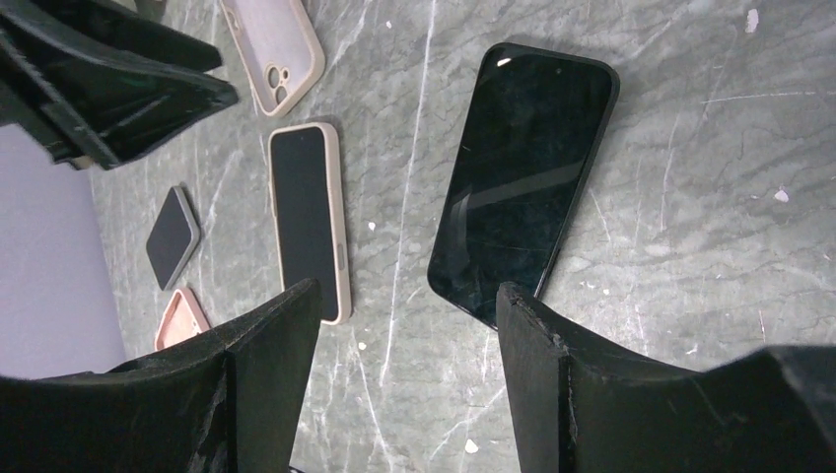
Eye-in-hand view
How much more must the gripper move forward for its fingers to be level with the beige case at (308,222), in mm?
approximately 135 millimeters
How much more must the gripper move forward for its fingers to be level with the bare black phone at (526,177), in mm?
approximately 79 millimeters
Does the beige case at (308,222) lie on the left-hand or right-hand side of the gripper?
left
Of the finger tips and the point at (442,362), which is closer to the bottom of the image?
the point at (442,362)
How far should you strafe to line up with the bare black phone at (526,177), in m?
right: 0.056 meters
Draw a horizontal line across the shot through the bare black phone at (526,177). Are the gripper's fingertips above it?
no
